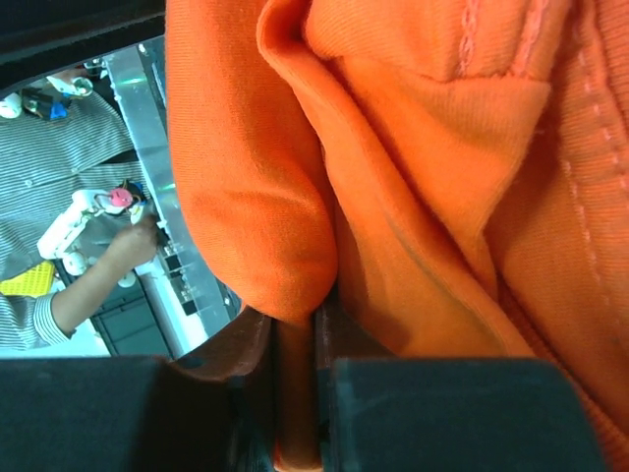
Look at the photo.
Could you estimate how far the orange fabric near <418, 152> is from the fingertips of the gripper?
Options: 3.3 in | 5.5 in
3.3 in

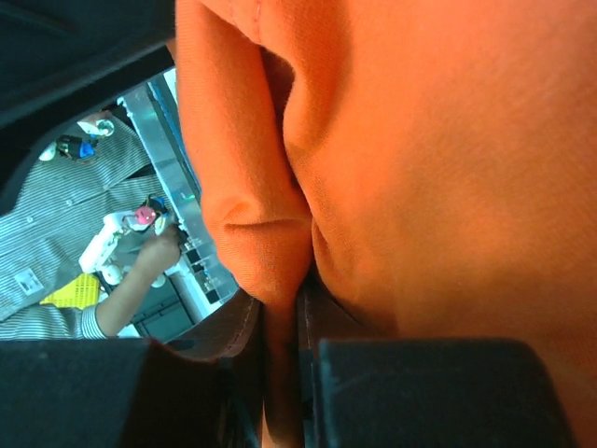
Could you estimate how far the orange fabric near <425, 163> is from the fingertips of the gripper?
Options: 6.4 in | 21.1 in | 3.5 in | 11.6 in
3.5 in

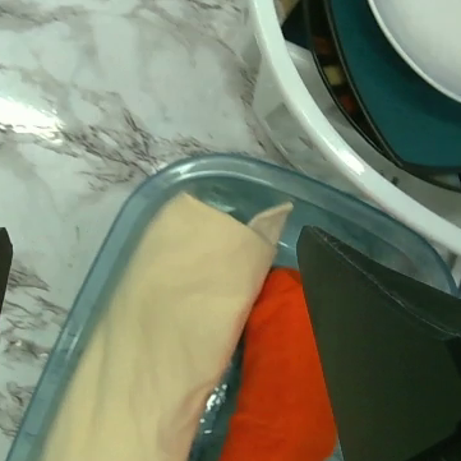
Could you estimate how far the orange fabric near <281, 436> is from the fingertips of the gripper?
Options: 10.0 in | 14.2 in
10.0 in

